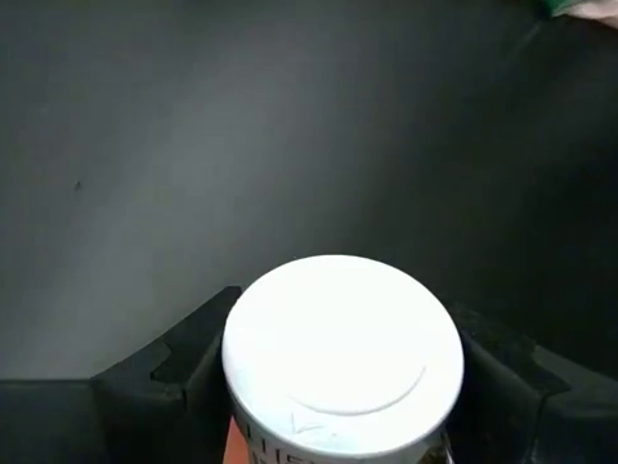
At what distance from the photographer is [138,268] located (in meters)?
0.191

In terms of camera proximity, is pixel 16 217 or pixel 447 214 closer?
pixel 16 217

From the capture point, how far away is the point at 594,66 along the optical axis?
332mm

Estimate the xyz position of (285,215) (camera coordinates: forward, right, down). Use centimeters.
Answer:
(22.1, -1.3, -0.8)

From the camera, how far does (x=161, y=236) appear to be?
19.9cm

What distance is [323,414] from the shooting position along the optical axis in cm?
7.1

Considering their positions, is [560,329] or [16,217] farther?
[560,329]

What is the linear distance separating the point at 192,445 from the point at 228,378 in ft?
0.040

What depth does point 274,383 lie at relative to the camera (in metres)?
0.074

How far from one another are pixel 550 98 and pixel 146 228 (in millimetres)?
289

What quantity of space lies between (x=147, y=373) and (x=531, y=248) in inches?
10.17

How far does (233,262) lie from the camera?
8.09 inches

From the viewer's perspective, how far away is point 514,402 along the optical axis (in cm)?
6.7

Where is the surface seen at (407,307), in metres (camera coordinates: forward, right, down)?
(0.085, 0.020, 0.015)

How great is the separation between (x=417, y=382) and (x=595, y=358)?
238mm

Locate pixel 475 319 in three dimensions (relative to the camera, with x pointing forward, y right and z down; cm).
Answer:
(8.7, 3.4, 1.8)

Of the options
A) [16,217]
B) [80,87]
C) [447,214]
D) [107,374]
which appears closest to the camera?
[107,374]

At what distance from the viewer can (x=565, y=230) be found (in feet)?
0.907

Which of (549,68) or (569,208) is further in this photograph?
(549,68)

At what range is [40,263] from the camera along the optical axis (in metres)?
0.179

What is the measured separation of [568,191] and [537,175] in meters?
0.025

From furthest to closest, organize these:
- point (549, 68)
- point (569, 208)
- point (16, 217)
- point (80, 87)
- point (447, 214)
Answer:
point (549, 68), point (569, 208), point (447, 214), point (80, 87), point (16, 217)

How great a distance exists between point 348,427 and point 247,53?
22.6 centimetres
